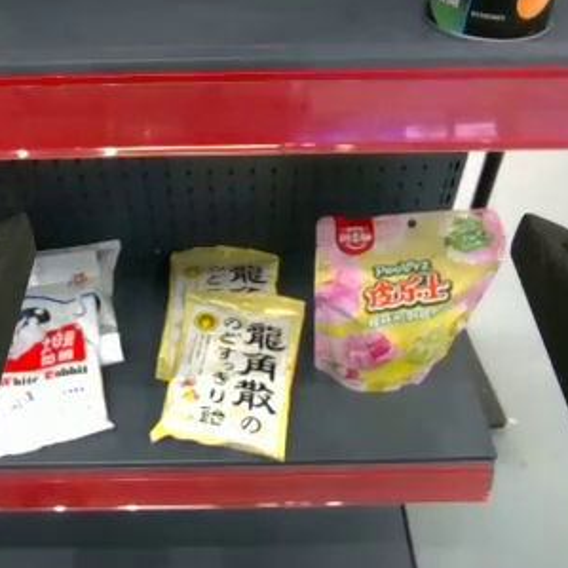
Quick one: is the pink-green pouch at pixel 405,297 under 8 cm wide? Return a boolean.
False
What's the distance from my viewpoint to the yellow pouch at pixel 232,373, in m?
0.651
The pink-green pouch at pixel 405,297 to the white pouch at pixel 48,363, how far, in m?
0.364
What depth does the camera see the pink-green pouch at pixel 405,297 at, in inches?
23.0
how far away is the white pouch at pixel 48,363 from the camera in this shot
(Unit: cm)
64.9
